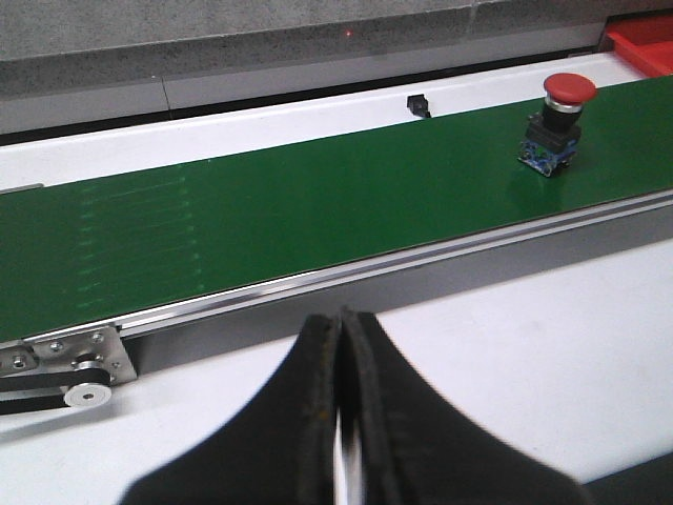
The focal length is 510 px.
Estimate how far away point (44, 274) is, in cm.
35.6
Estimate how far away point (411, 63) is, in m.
0.655
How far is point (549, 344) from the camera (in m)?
0.397
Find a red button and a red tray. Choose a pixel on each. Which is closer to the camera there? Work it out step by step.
Red button: pixel (569, 88), depth ~ 38.4 cm
Red tray: pixel (644, 39), depth ~ 73.5 cm
Depths: 38.4 < 73.5
Closer to the camera: red button
